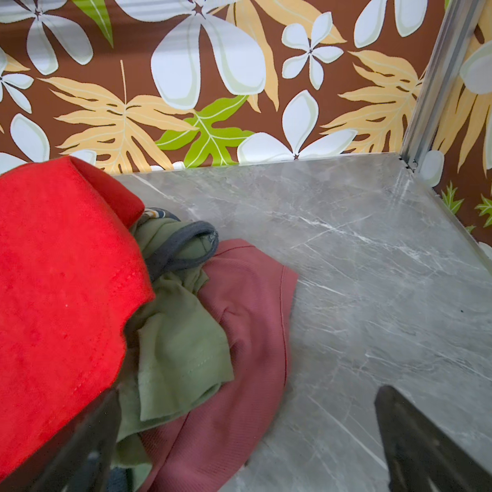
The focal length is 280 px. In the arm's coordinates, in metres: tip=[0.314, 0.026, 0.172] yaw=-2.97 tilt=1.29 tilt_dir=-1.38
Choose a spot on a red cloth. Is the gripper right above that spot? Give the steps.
Red cloth: pixel (21, 288)
Where the gripper would land: (261, 488)
Offset right in the picture ≈ -0.121 m
Offset up in the picture ≈ 0.062 m
Picture right, in the arm's axes = (cos(yaw), sin(yaw)) = (cos(-2.97), sin(-2.97)) = (-0.985, -0.171)
Picture up, in the arm's axes = (-sin(yaw), cos(yaw)) = (0.171, -0.985)
Move = offset right × picture right + offset up × picture up = -0.121 × (-0.985, -0.171) + 0.062 × (0.171, -0.985) = (0.130, -0.040) m
Goal = tip + move = (0.314, 0.026) + (0.130, -0.040) = (0.444, -0.014) m
Distance to move = √(0.130² + (-0.040)²) = 0.136 m
Lined up (within 0.02 m)? 0.136 ≥ 0.02, so no
